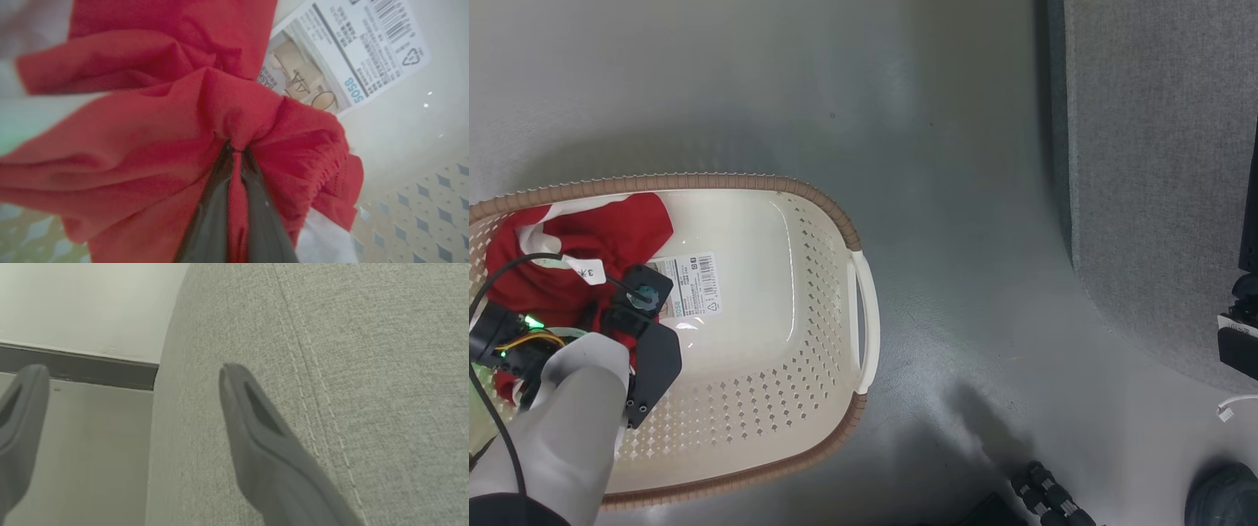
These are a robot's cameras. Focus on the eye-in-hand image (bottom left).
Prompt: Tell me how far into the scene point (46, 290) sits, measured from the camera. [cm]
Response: 48.5

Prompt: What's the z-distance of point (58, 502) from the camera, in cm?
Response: 47.3

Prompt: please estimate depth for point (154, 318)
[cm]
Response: 52.4

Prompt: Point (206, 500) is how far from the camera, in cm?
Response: 19.1

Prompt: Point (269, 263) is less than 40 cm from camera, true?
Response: yes

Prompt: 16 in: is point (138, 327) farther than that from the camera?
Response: yes

